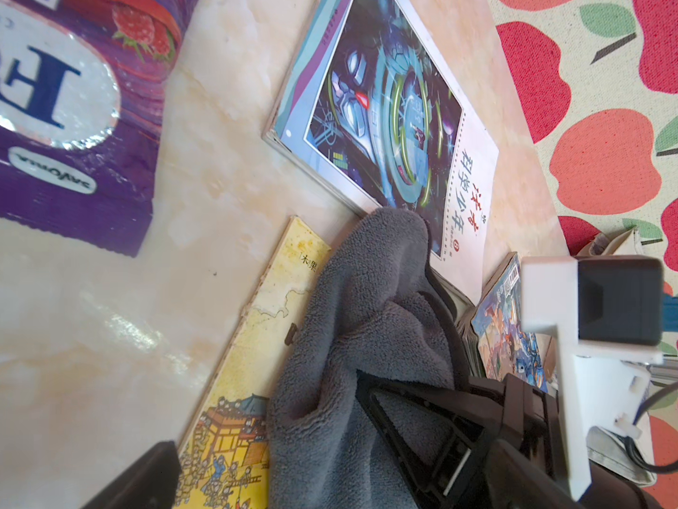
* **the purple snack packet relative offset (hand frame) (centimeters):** left: 10 / up: 9 / forward: 5
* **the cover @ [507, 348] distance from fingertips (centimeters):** 34
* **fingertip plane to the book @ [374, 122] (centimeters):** 20
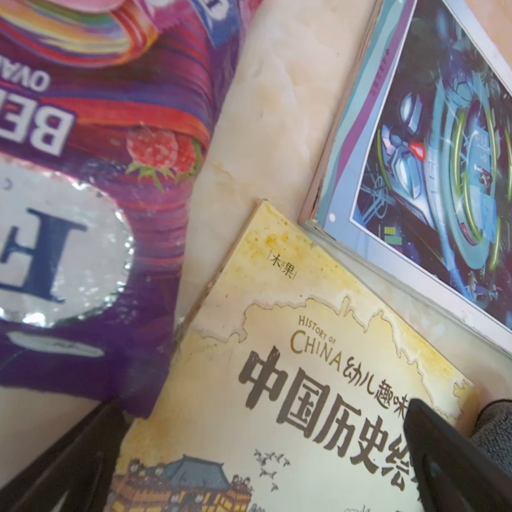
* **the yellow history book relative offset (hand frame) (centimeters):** right: 0 / down: 3 / forward: 1
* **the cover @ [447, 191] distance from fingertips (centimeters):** 16
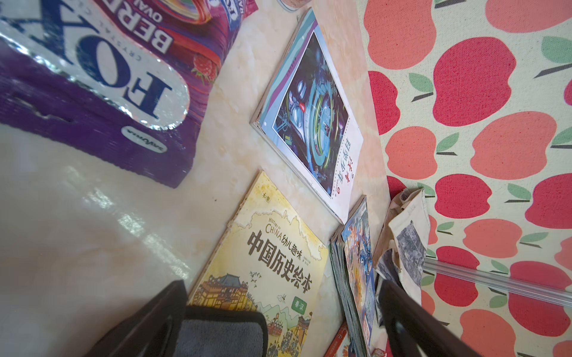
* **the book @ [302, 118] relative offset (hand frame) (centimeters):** right: 3 / up: 3 / forward: 20
